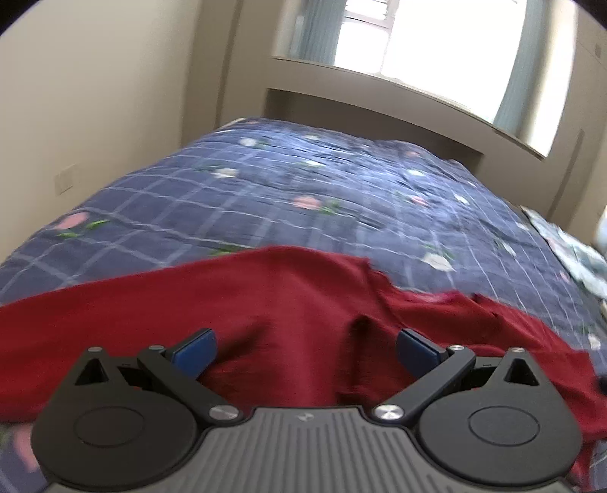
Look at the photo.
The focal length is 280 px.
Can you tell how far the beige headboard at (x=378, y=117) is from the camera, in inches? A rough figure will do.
61in.
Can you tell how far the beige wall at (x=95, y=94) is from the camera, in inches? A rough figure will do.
31in.
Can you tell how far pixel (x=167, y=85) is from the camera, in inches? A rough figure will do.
50in.
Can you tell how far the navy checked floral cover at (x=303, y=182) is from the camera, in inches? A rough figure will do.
20in.
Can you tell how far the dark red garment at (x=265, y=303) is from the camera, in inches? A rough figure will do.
9in.
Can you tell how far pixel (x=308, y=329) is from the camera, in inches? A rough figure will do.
8in.
